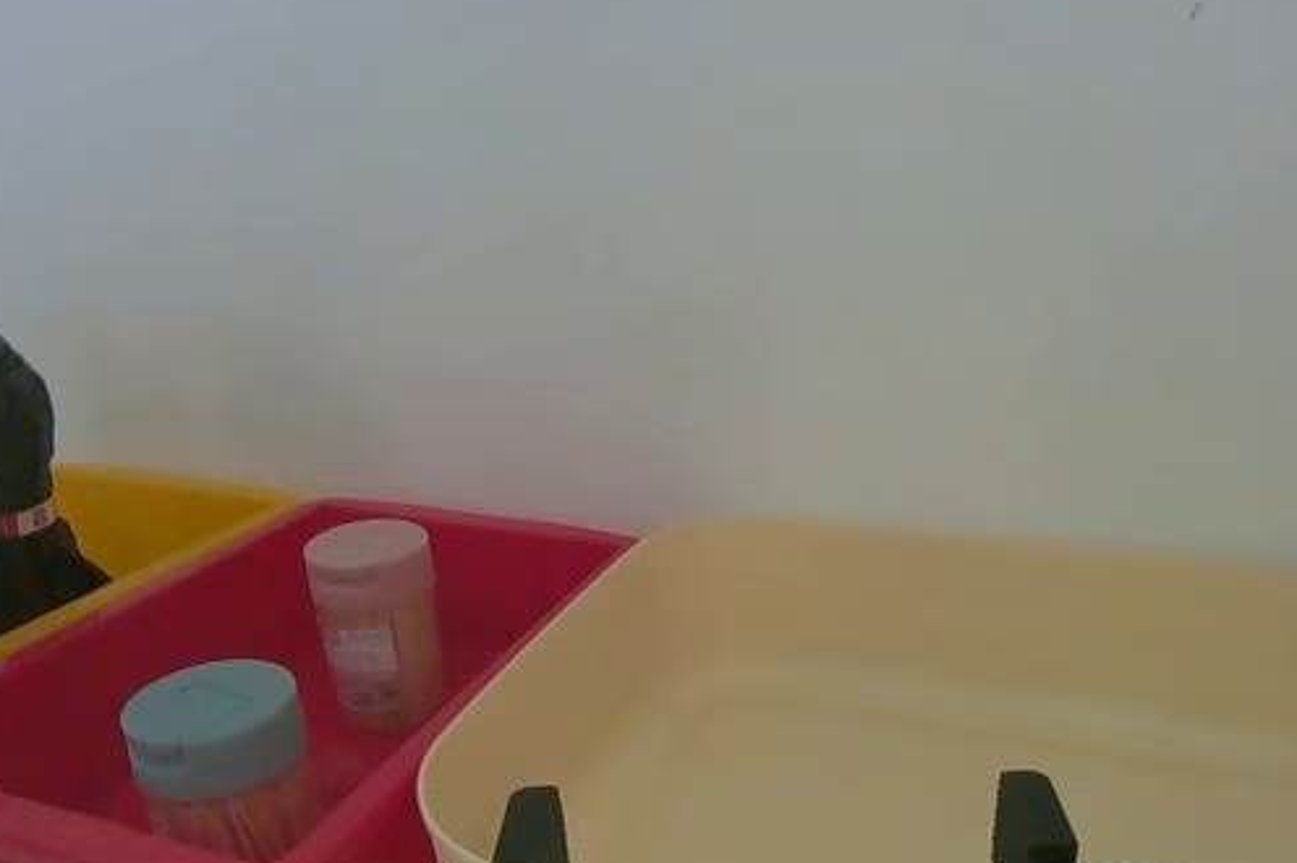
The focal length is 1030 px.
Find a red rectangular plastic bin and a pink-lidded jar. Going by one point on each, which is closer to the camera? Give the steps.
Red rectangular plastic bin: at (22, 817), depth ≈ 28.3 cm
Pink-lidded jar: at (364, 568), depth ≈ 40.2 cm
Comparison: 28.3 < 40.2
Answer: red rectangular plastic bin
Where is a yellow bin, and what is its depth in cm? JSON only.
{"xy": [145, 524], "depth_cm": 53.1}
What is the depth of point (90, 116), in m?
0.472
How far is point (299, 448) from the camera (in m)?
0.522
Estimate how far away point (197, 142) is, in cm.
46.5
